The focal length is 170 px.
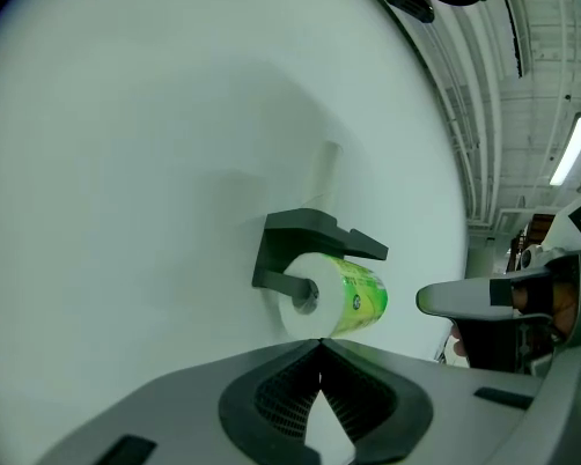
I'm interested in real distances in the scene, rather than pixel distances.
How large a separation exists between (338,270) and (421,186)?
0.685 metres

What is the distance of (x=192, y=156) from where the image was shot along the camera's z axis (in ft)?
0.590

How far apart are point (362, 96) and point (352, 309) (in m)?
0.473

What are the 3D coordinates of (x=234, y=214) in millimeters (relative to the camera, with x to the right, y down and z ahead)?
(-66, -21, 207)

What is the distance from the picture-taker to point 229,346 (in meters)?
0.198

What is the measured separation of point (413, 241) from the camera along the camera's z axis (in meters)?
0.529

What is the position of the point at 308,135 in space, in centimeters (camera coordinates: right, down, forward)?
(2.5, -15.6, 26.5)

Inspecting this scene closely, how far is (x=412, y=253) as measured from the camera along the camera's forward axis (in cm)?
52.6

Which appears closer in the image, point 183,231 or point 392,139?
point 183,231

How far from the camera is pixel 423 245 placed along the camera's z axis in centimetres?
60.3

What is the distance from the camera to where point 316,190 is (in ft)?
0.602

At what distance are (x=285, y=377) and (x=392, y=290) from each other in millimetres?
507

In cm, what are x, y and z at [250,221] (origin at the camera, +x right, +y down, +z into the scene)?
(-4.9, -1.4, 21.8)

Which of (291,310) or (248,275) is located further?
(248,275)

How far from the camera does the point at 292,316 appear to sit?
16.7 centimetres

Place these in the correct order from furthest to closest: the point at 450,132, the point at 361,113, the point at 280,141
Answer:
the point at 450,132 > the point at 361,113 > the point at 280,141

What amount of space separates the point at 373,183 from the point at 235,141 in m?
0.303

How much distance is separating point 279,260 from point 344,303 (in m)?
0.123

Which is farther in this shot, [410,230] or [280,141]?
[410,230]

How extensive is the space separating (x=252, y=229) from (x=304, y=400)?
184 mm

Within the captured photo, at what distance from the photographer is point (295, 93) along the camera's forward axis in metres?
0.250

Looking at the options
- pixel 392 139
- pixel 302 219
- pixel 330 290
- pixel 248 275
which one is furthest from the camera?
pixel 392 139

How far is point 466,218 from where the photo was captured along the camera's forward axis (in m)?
2.308
